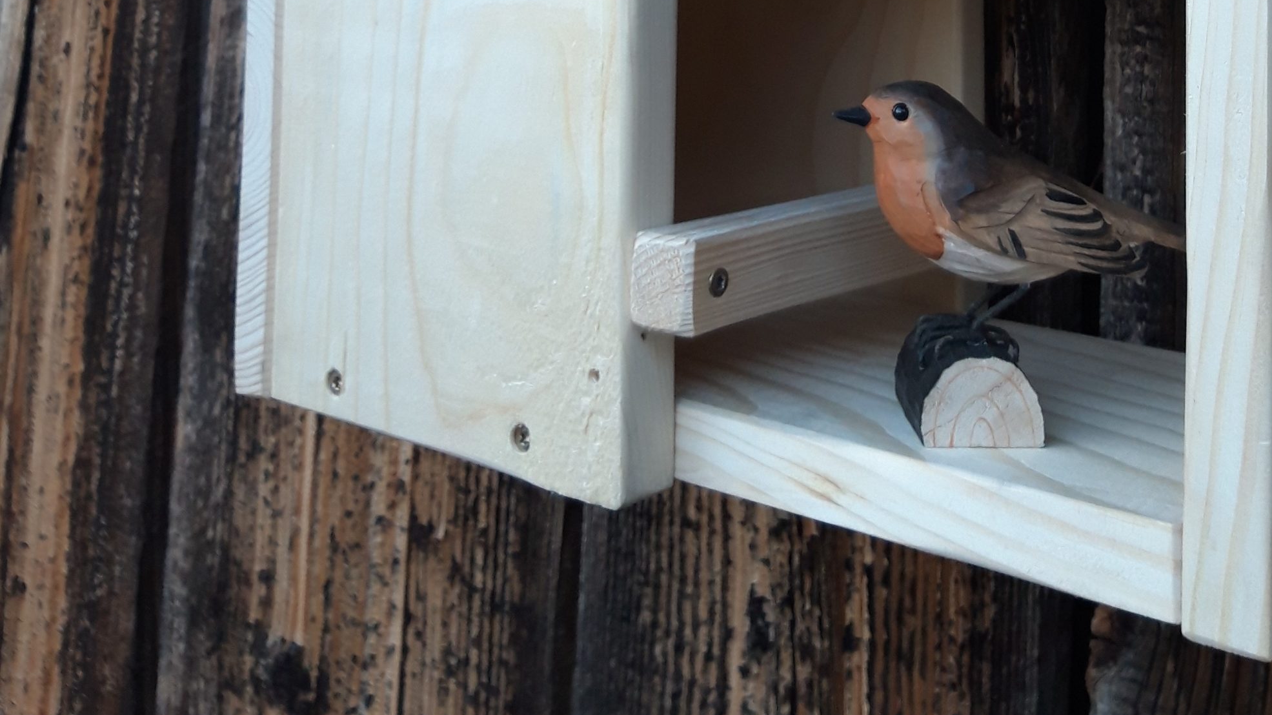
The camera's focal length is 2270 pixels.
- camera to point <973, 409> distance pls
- 67.5 centimetres
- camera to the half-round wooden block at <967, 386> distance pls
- 67.5 centimetres
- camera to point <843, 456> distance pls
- 67.3 centimetres
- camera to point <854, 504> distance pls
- 67.0 centimetres
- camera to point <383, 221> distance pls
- 75.3 centimetres
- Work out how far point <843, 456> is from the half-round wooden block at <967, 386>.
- 4.2 centimetres
